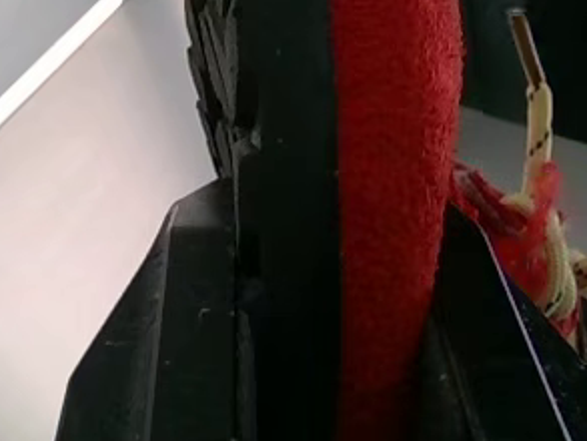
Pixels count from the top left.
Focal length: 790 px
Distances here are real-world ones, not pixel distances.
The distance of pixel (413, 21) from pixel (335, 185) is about 1.6 centimetres.
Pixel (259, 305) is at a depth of 6.8 centimetres.
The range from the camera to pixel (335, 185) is 6.7 centimetres.
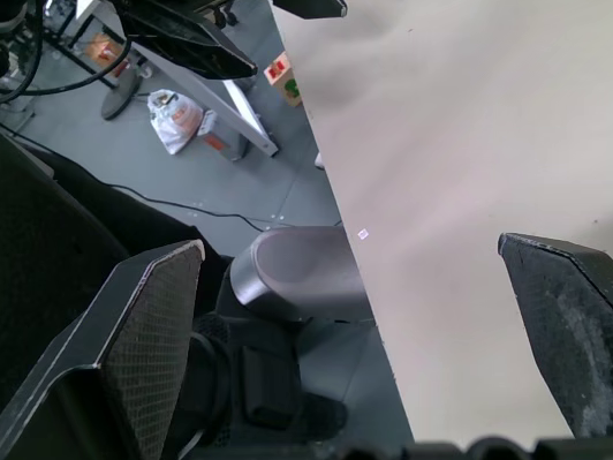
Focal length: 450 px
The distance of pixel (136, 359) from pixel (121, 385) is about 0.6 centimetres.
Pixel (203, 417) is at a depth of 29.4 centimetres.
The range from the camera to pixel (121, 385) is 6.4 centimetres.
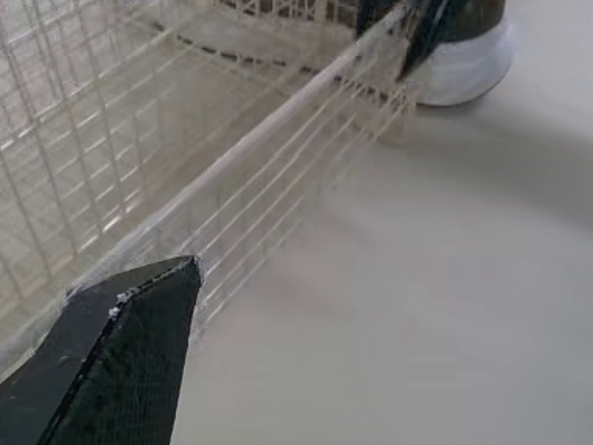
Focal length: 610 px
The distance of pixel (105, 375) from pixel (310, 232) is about 23.6 centimetres.
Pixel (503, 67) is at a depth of 37.5 centimetres.
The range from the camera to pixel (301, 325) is 26.7 centimetres.
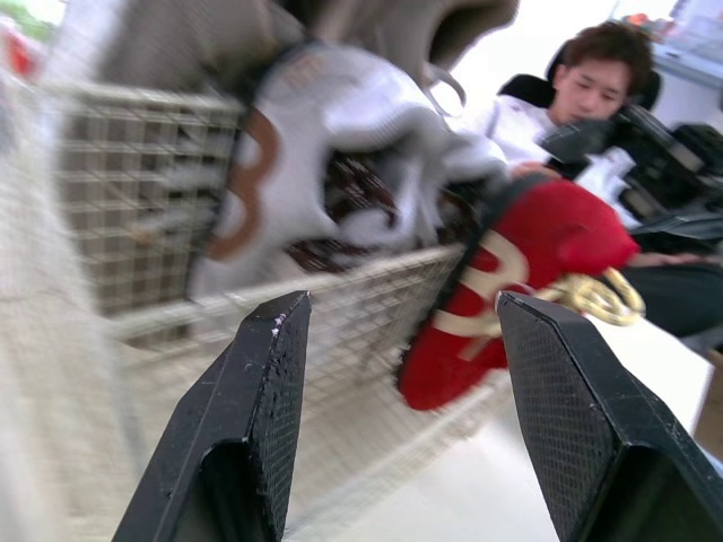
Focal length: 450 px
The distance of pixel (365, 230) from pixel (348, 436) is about 17.8 centimetres.
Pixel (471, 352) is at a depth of 25.6 centimetres.
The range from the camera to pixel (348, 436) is 29.7 centimetres.
